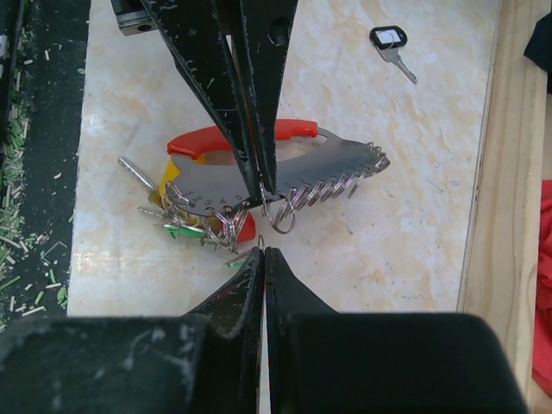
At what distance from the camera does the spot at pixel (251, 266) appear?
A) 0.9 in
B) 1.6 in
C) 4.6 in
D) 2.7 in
C)

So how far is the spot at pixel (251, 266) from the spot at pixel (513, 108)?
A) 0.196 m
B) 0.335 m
B)

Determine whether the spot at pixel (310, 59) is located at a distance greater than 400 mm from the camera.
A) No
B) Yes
A)

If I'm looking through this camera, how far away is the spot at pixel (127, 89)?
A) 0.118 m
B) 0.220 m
B)

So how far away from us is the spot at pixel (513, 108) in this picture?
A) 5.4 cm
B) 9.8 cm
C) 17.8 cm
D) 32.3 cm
D)

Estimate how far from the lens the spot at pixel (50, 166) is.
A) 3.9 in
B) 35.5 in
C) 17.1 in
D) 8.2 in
D)

